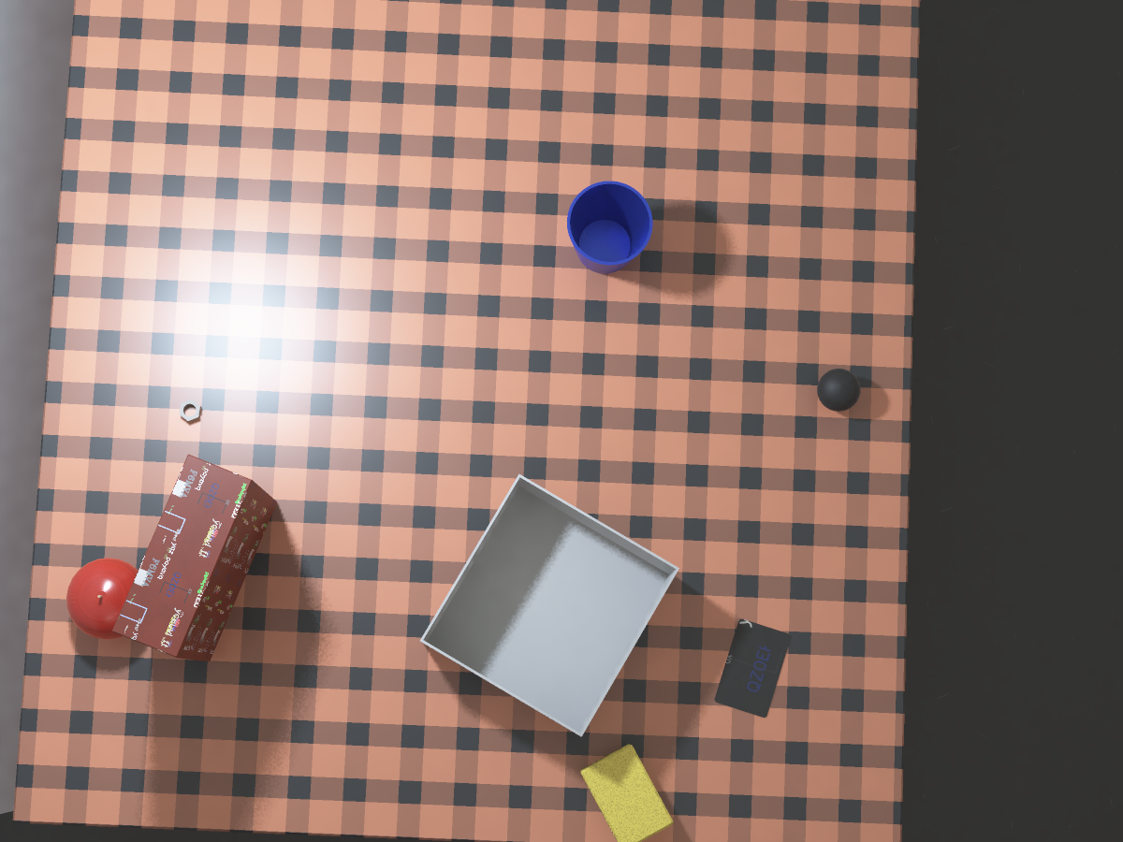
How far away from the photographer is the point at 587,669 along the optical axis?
208.8cm

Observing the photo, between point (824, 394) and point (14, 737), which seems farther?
point (14, 737)

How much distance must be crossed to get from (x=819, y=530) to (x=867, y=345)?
0.194m

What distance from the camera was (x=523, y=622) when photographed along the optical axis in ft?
6.863

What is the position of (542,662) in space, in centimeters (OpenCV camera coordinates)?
(-1.9, 23.7, 208.7)

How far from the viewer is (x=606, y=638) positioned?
2092mm

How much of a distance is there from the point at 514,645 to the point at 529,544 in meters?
0.099

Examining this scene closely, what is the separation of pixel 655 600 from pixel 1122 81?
144.9cm

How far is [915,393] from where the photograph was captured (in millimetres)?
3050

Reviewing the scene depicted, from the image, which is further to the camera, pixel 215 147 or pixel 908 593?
pixel 908 593

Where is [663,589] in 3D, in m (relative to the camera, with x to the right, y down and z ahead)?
(0.097, 0.161, 2.033)

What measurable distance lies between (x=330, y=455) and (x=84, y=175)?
0.377 meters

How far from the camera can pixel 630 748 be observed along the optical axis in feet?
6.721

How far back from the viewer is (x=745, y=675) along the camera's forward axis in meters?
2.094

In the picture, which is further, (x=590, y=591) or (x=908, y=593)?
(x=908, y=593)

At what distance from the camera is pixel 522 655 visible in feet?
6.849

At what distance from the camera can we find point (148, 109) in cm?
215.0
